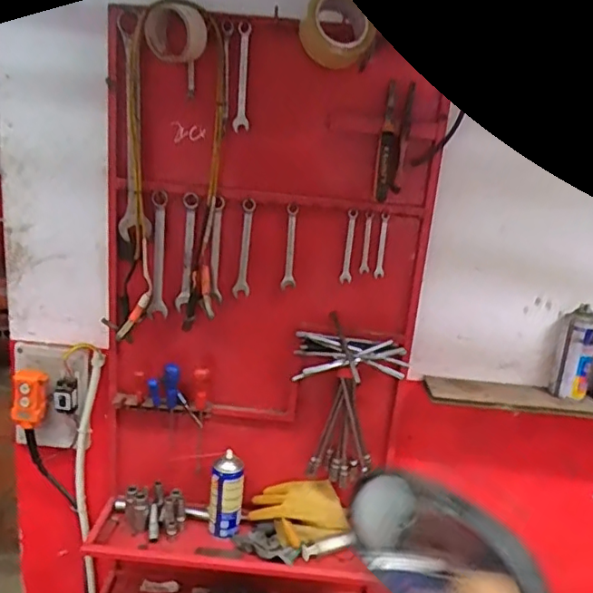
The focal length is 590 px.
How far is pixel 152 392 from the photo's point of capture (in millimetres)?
1114

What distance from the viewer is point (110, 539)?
1154mm

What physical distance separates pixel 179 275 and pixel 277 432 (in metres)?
0.38

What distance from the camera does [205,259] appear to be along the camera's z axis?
1.07 m

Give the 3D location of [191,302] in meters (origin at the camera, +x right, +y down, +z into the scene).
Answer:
(-0.192, 0.011, 1.072)

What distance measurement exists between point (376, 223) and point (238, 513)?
0.63m

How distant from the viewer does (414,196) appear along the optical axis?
102.0 centimetres

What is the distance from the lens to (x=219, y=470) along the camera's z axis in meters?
1.13

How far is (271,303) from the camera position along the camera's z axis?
3.526 feet

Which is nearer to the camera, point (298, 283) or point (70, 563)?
point (298, 283)

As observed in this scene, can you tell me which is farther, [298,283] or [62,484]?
[62,484]

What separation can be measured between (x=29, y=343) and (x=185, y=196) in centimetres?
41.6

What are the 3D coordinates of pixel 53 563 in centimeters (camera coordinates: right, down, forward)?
(-53.4, 58.6, 128.5)

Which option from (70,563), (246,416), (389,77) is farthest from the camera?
(70,563)

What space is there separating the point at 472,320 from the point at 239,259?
45.3 centimetres

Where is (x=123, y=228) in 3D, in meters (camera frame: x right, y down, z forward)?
(-0.306, -0.121, 1.038)

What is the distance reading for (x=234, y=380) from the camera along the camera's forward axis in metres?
1.14

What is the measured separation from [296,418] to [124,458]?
1.192 feet

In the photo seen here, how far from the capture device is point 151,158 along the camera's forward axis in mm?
1021

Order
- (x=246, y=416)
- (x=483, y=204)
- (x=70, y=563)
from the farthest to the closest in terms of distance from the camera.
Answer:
(x=70, y=563) > (x=246, y=416) > (x=483, y=204)

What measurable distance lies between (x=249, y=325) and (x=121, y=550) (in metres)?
0.50

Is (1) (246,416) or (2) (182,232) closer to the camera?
(2) (182,232)

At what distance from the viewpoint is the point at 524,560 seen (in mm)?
297
